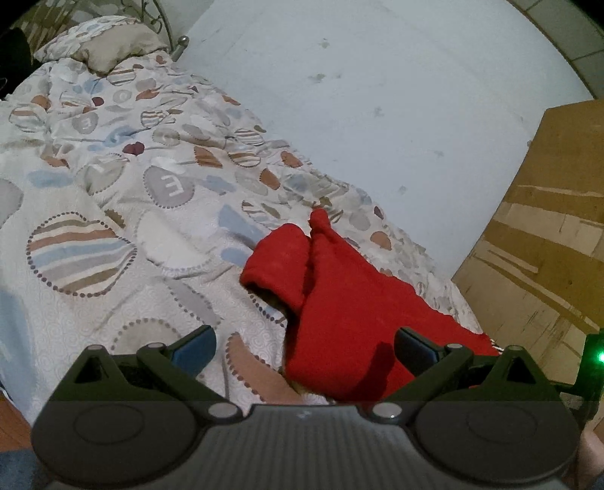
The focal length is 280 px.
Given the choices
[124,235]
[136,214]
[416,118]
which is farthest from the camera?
[416,118]

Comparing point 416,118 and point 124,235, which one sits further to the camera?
point 416,118

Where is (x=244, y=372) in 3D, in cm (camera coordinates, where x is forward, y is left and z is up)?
(13.0, 3.1, -5.5)

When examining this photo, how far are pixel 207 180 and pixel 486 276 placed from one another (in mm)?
1467

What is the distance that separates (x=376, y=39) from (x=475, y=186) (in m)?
1.104

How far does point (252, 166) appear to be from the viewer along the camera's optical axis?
0.514m

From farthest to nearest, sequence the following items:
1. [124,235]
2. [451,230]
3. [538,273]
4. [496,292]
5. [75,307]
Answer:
[451,230] > [496,292] > [538,273] > [124,235] > [75,307]

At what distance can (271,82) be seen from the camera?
1376mm

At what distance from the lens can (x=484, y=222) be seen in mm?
1509

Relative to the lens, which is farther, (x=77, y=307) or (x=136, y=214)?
(x=136, y=214)

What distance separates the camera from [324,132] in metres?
1.450

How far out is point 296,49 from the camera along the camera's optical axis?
1308 mm

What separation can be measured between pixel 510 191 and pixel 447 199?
47.3cm

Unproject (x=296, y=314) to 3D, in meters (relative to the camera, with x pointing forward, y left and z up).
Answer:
(0.182, 0.006, -0.035)

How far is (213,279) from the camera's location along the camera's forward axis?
7.81 inches

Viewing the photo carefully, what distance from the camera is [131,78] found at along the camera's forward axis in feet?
1.585

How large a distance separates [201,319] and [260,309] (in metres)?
0.050

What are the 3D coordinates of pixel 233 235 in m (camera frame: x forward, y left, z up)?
(0.266, 0.070, 0.026)

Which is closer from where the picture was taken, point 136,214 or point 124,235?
point 124,235

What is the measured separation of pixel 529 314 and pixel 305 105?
5.072ft

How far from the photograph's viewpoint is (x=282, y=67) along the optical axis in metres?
1.346

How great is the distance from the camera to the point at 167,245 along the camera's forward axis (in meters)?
0.197

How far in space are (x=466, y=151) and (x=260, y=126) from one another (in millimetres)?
1345
